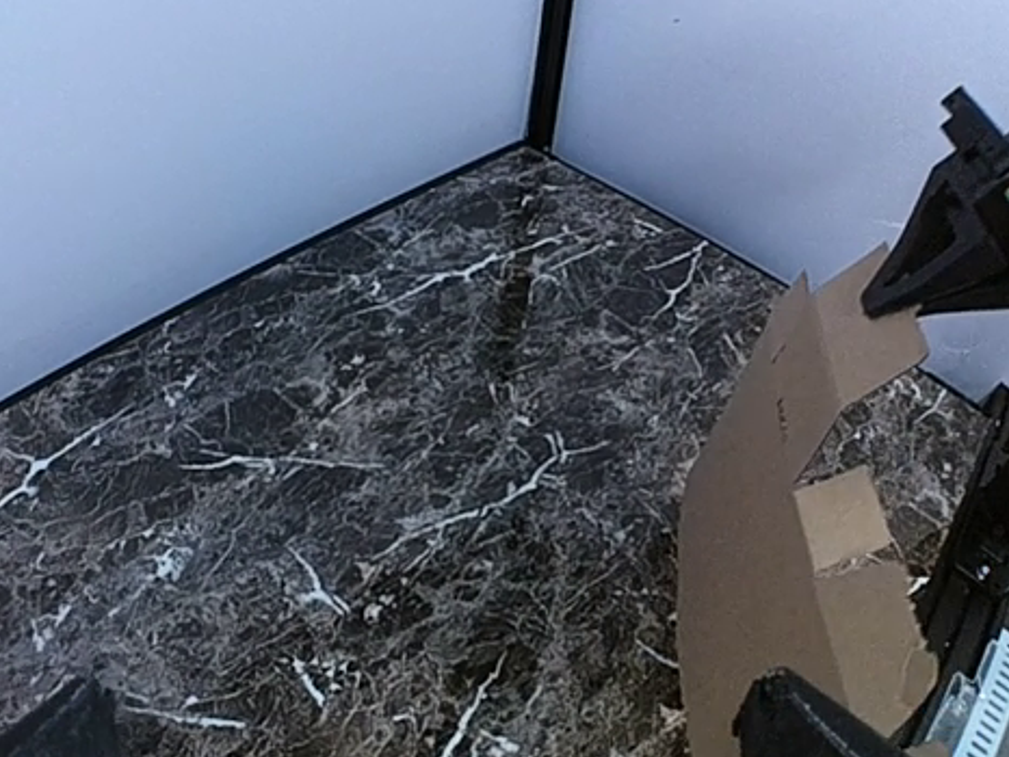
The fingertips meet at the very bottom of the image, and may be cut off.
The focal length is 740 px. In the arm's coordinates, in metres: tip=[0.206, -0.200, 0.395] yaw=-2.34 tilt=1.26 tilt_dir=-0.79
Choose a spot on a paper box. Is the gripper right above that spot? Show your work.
Paper box: at (767, 550)
Spot straight below the gripper: below the picture
Offset right in the picture ≈ 0.190 m
Offset up in the picture ≈ 0.155 m
Picture right, in the arm's axes = (cos(yaw), sin(yaw)) = (cos(-2.34), sin(-2.34)) = (-0.696, -0.718)
Picture up, in the arm's axes = (-sin(yaw), cos(yaw)) = (0.718, -0.696)
Move = offset right × picture right + offset up × picture up = 0.190 × (-0.696, -0.718) + 0.155 × (0.718, -0.696) = (-0.021, -0.244) m
Target = tip + move = (0.206, -0.200) + (-0.021, -0.244) = (0.185, -0.444) m
Length of the move = √((-0.021)² + (-0.244)²) = 0.245 m
Lined up (within 0.02 m)? 0.245 ≥ 0.02, so no
